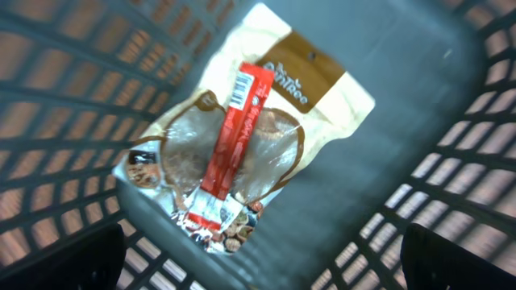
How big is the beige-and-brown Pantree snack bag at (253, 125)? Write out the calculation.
True size ≈ 22.2 cm
Endpoints: (173, 219), (319, 50)
Size in pixels = √((319 - 173)² + (219 - 50)²) = 223 px
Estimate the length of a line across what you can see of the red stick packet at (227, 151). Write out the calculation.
True size ≈ 15.7 cm
Endpoints: (201, 225), (259, 67)
Size in pixels = √((259 - 201)² + (225 - 67)²) = 168 px
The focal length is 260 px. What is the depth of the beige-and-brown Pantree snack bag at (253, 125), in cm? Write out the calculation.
Depth = focal length · true size / size in pixels = 260 · 22.2 / 223 = 25.9 cm
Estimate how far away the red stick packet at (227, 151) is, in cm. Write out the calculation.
Depth = focal length · true size / size in pixels = 260 · 15.7 / 168 = 24.3 cm
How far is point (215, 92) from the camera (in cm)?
26.0
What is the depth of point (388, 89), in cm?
25.6
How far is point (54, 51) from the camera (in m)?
0.14
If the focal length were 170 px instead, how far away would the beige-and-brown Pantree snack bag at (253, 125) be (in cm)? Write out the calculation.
Depth = focal length · true size / size in pixels = 170 · 22.2 / 223 = 16.9 cm
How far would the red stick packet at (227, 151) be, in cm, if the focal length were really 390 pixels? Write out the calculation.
Depth = focal length · true size / size in pixels = 390 · 15.7 / 168 = 36.4 cm
